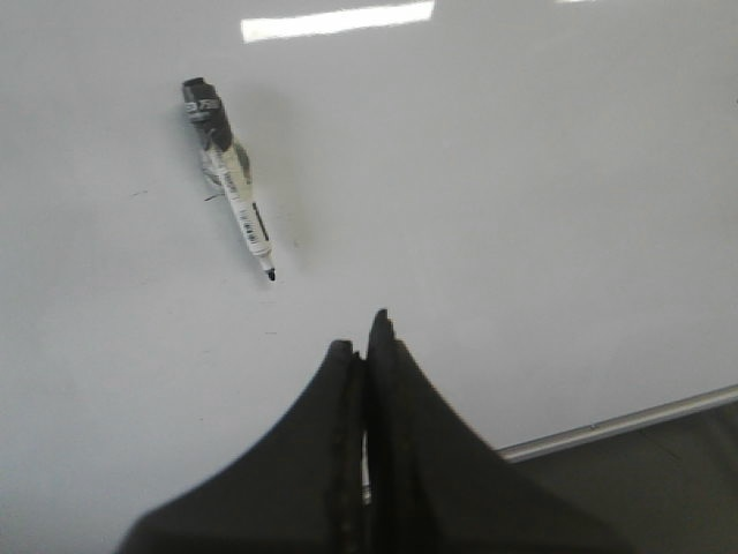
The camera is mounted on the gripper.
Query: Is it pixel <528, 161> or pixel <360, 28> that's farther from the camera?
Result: Pixel <528, 161>.
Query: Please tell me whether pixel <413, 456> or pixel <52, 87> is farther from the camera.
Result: Pixel <52, 87>.
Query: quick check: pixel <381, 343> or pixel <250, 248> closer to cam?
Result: Pixel <381, 343>.
